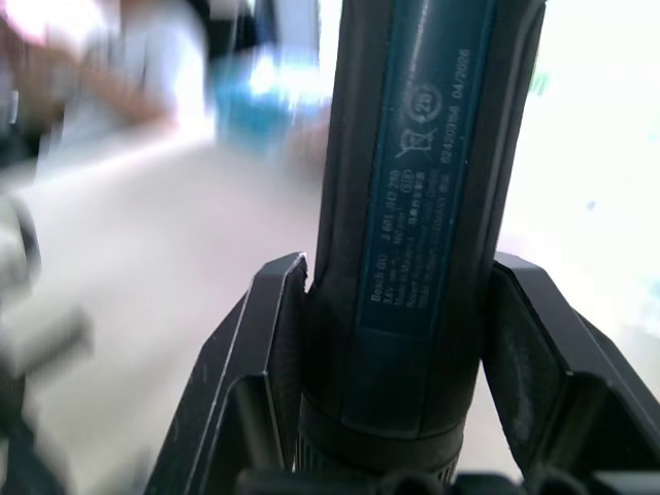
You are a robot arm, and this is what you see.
60mm: is pixel (328, 368) farther than that from the camera? Write 1 for yes and 0 for no.
1
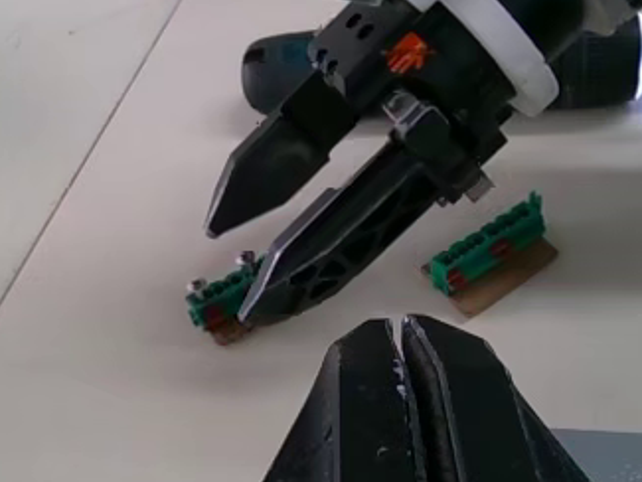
200mm: is pixel (129, 405) farther than that from the camera? Write 1 for yes and 0 for no.
1
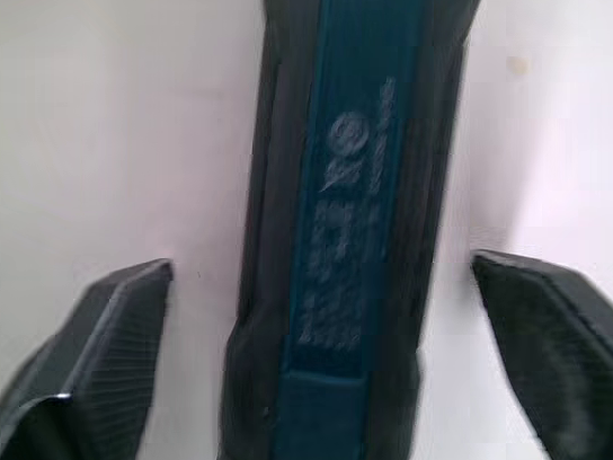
230mm: is pixel (536, 132) farther than that from the camera? Write 1 for yes and 0 for no.
0
